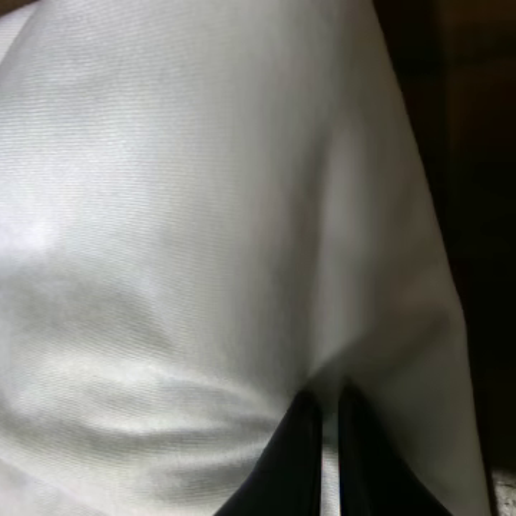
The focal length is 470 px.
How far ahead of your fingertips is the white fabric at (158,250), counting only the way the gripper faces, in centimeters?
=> About 1.8 cm.
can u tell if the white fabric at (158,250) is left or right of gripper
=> Left.
